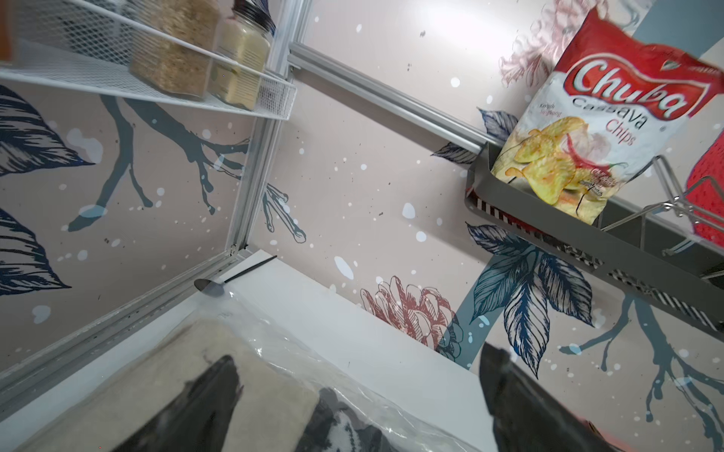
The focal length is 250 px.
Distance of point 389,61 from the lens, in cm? Looks like 48.7 cm.
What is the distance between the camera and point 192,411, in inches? Approximately 2.6 in.
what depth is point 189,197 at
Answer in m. Point 189,197 sits about 0.459 m away.
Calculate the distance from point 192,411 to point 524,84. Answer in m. Approximately 0.581 m.
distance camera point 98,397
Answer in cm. 25.4 cm or so.
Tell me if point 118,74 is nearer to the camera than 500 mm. Yes
